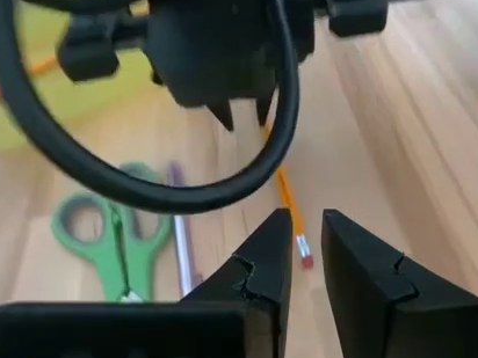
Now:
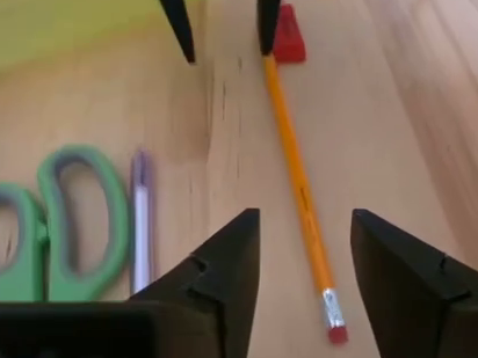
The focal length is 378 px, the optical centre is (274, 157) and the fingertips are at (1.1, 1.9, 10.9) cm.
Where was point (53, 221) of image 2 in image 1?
[122, 211]
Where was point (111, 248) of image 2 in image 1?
[160, 222]
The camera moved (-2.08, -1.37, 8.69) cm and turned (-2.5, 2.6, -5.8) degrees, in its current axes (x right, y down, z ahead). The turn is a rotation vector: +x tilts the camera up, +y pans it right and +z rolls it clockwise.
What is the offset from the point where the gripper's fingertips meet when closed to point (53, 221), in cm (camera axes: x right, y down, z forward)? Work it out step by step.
Same point in image 1: (122, 211)
Lens distortion: small
Without the rotation = (122, 211) rotated by (2.5, -2.6, 5.8) degrees = (98, 178)
Disparity in x = 98 − 53 = 45 px
Pixels from centre = 98 − 274 = -176 px
Depth = (focal length × move right − pixels from centre × move ahead) / disparity = (378 × (-2.08) − (-176) × 8.69) / 45 = (-786.24 − (-1529.44)) / 45 = 743.2 / 45 = 16.5 cm
Right of the camera = (x − centre x) × depth / focal length = (53 − 274) × 16.5 / 378 = -9.6 cm
Down from the camera = (y − centre y) × depth / focal length = (221 − 157) × 16.5 / 378 = 2.8 cm
From the fingertips = (right, down, depth) − fingertips = (-9.6, 2.8, 16.5) − (1.1, 1.9, 10.9) = (-10.7, 0.9, 5.6) cm
Between the fingers? no
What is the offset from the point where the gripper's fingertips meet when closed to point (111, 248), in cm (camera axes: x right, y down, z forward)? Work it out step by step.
Same point in image 1: (160, 222)
Lens distortion: small
Without the rotation = (160, 222) rotated by (2.5, -2.6, 5.8) degrees = (137, 193)
Disparity in y = 193 − 248 = -55 px
Pixels from centre = 193 − 157 = 36 px
Depth = (focal length × move down − pixels from centre × move ahead) / disparity = (378 × (-1.37) − 36 × 8.69) / (-55) = (-517.86 − 312.84) / (-55) = -830.7 / (-55) = 15.1 cm
Right of the camera = (x − centre x) × depth / focal length = (111 − 274) × 15.1 / 378 = -6.5 cm
Down from the camera = (y − centre y) × depth / focal length = (248 − 157) × 15.1 / 378 = 3.6 cm
From the fingertips = (right, down, depth) − fingertips = (-6.5, 3.6, 15.1) − (1.1, 1.9, 10.9) = (-7.6, 1.7, 4.2) cm
Between the fingers? no
